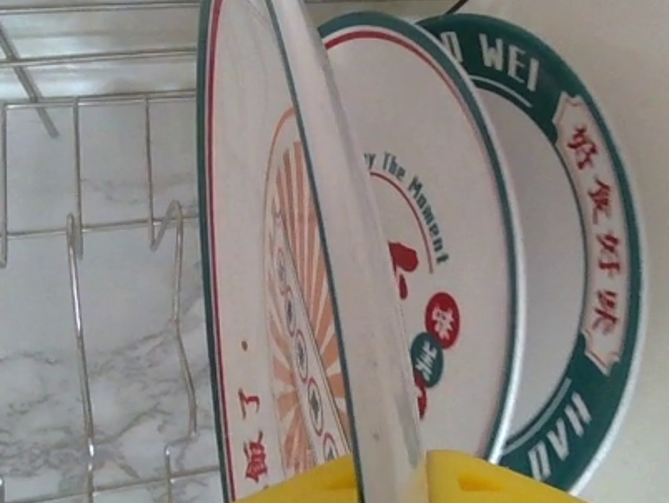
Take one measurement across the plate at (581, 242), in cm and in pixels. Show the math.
Actual size ≈ 13.1 cm
Edges: (512, 25), (592, 469)
Apparent size = √((592 - 512)² + (469 - 25)²) = 451 px
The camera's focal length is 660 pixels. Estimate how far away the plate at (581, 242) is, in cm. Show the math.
Distance from the camera = focal length · actual size / apparent size = 660 · 13.1 / 451 = 19.2 cm
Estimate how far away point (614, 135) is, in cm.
17.2
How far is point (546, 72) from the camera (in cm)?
19.3
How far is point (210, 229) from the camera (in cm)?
18.9
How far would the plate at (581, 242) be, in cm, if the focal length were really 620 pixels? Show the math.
Distance from the camera = focal length · actual size / apparent size = 620 · 13.1 / 451 = 18.0 cm
